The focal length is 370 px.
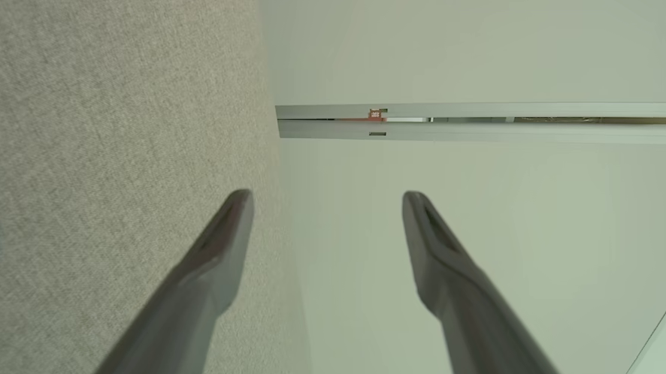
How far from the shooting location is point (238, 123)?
29.6 cm

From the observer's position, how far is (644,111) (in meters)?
0.633

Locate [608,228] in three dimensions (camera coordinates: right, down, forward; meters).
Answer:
(0.578, 0.087, 0.784)

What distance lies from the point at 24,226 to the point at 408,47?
648mm

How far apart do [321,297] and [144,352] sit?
1.009 meters

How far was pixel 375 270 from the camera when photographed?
951 millimetres

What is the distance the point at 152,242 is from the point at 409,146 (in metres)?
0.633

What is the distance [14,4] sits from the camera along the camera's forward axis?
0.115 meters

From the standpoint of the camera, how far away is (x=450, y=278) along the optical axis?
0.079 metres

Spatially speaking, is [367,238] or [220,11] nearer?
[220,11]

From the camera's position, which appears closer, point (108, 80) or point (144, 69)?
point (108, 80)

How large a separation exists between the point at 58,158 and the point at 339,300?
956 mm

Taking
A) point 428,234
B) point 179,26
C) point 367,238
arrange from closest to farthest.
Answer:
point 428,234, point 179,26, point 367,238

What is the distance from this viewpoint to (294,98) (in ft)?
2.412

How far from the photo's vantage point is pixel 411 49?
2.171ft

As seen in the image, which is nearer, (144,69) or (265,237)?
(144,69)

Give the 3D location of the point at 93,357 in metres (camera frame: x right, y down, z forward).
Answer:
(-0.107, 0.077, 0.157)

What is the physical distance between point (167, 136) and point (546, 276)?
923 mm

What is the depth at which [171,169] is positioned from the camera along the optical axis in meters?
0.205

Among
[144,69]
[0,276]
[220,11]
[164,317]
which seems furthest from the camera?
[220,11]

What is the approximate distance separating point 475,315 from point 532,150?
0.749 m

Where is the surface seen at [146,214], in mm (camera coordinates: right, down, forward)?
(-97, 14, 187)

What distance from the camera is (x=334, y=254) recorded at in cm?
94.0
